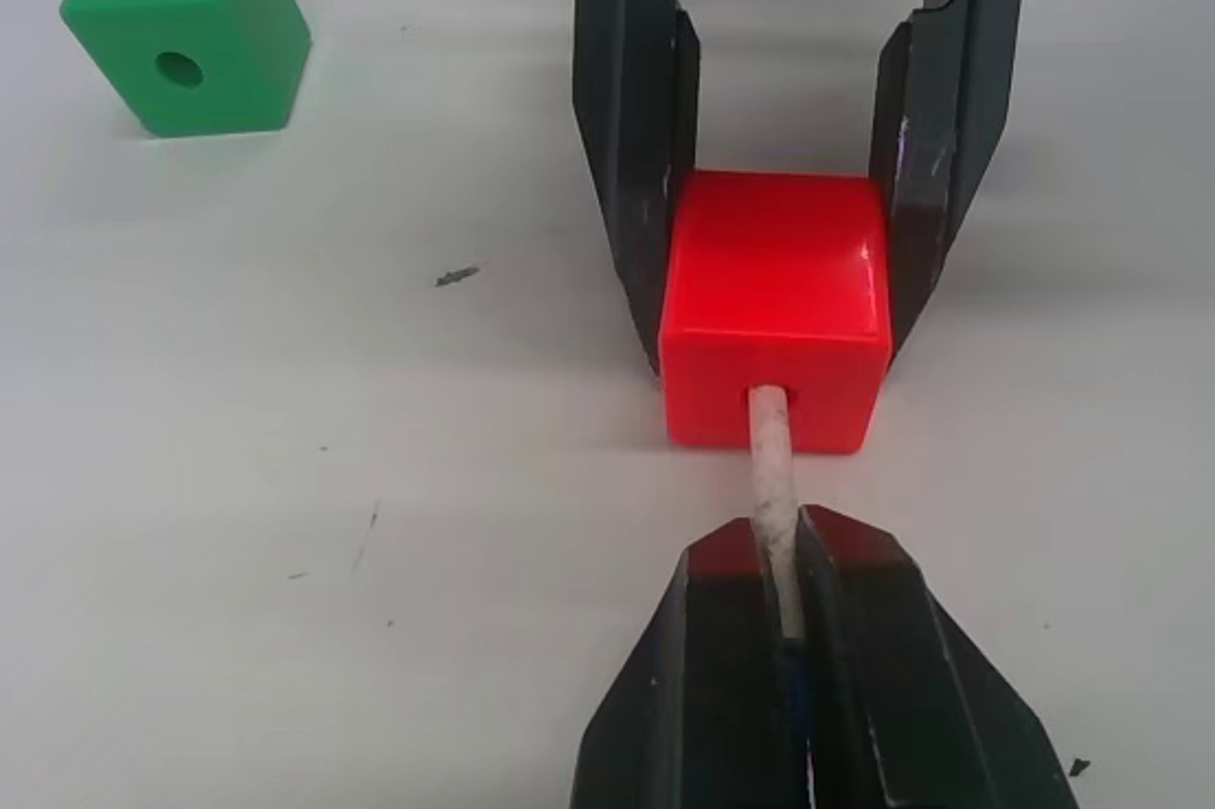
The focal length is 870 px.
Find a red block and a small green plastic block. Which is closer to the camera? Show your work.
Red block: at (777, 266), depth ≈ 11.0 cm
Small green plastic block: at (191, 25), depth ≈ 14.7 cm
Depths: 11.0 < 14.7
Answer: red block
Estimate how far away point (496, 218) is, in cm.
15.4
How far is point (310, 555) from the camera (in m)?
0.122
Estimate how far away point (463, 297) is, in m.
0.145
